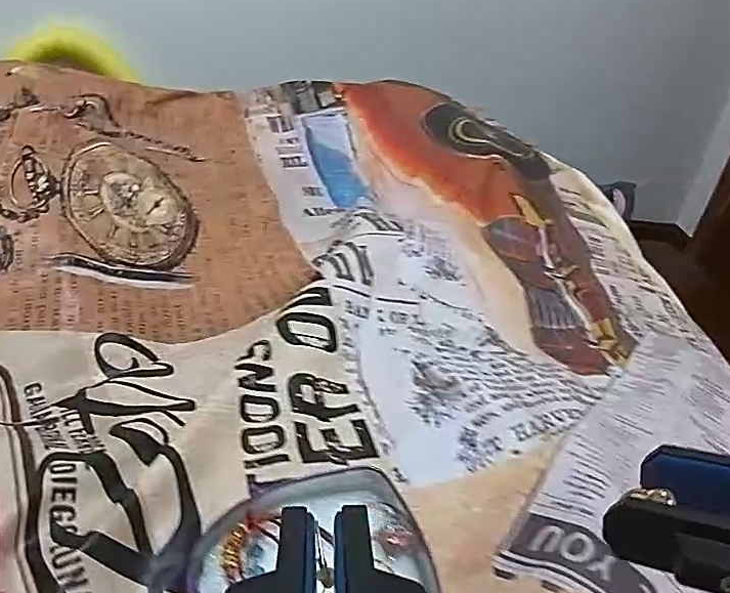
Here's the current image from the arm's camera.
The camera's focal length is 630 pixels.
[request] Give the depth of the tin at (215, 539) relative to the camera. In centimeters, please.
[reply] I'd estimate 23.0 centimeters.
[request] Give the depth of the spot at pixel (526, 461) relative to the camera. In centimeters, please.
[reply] I'd estimate 30.7 centimeters.
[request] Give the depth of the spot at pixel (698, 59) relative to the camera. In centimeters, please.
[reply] I'd estimate 172.4 centimeters.
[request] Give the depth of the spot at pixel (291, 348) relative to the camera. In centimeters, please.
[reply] I'd estimate 35.0 centimeters.
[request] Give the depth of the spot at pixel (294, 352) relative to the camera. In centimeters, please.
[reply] I'd estimate 34.8 centimeters.
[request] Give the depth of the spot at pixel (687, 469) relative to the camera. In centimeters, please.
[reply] I'd estimate 15.3 centimeters.
